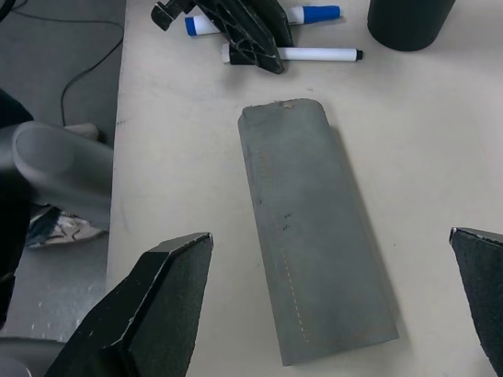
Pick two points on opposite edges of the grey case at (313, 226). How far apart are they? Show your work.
Physical size: about 6.1 cm
Endpoints: (259, 237), (364, 217)
Size in pixels = sqrt((364 - 259)^2 + (237 - 217)^2) = 107 px
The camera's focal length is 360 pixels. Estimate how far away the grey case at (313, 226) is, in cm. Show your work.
Distance = focal length * physical size / size in pixels = 360 * 6.1 / 107 = 20.5 cm
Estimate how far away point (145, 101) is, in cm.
26.9
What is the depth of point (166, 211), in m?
0.227
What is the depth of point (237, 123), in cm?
25.6
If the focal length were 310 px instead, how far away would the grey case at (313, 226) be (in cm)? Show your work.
Distance = focal length * physical size / size in pixels = 310 * 6.1 / 107 = 17.7 cm
